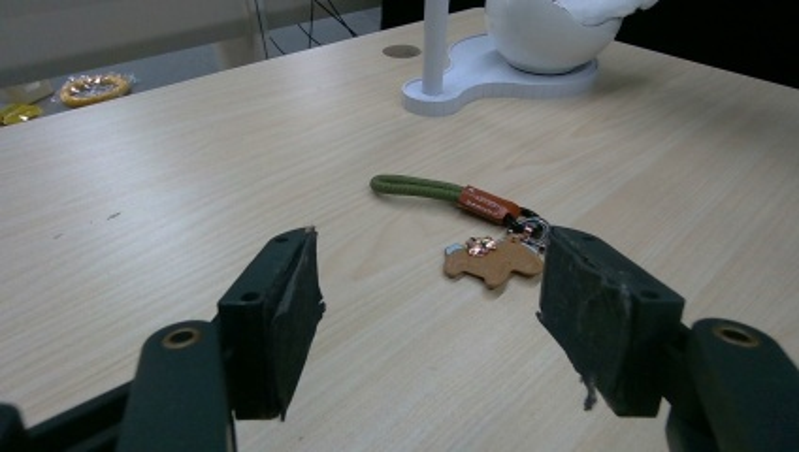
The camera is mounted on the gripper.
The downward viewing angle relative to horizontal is 42 degrees.
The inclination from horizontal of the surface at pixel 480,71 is 0 degrees.
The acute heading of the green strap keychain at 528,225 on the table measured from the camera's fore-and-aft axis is 64 degrees.
